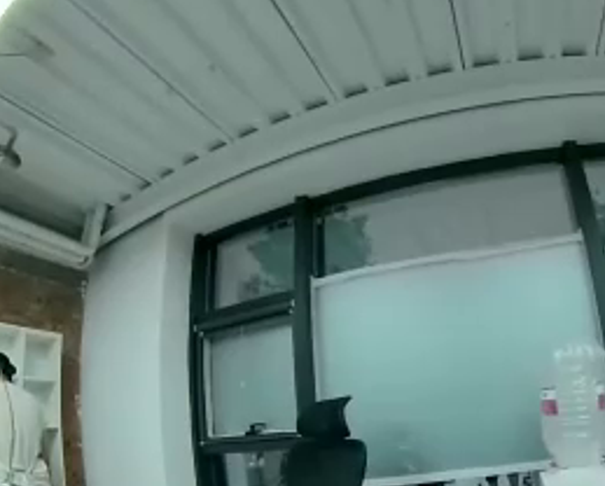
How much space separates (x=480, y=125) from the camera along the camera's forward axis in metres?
1.881

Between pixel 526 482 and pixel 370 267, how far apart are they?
1.545 meters

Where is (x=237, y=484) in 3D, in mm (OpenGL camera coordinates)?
(-562, -1541, -2130)

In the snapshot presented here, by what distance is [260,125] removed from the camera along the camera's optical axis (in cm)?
248.5

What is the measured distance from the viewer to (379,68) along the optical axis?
6.687 feet

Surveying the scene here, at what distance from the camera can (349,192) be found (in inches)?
97.31

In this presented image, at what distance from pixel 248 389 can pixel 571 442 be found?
6.407ft

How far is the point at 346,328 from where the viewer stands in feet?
6.839

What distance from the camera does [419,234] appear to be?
2.120 metres

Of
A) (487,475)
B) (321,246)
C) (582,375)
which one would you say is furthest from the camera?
(321,246)

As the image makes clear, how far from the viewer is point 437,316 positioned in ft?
5.980

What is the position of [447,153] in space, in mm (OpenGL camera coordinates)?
(823, 584, -2111)

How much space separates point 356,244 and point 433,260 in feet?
1.759

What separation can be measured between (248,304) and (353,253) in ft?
2.499

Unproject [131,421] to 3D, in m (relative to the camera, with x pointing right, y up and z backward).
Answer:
(-1.220, -1.070, -2.272)

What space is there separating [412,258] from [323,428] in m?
1.139

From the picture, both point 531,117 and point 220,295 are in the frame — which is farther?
point 220,295

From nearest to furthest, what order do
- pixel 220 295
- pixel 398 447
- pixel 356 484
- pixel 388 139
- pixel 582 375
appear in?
1. pixel 582 375
2. pixel 356 484
3. pixel 398 447
4. pixel 388 139
5. pixel 220 295

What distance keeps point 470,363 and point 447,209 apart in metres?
0.968

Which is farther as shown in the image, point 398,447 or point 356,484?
point 398,447

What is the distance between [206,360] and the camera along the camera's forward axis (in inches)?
99.90

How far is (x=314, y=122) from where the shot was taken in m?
2.315

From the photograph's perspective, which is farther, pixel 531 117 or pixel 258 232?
pixel 258 232
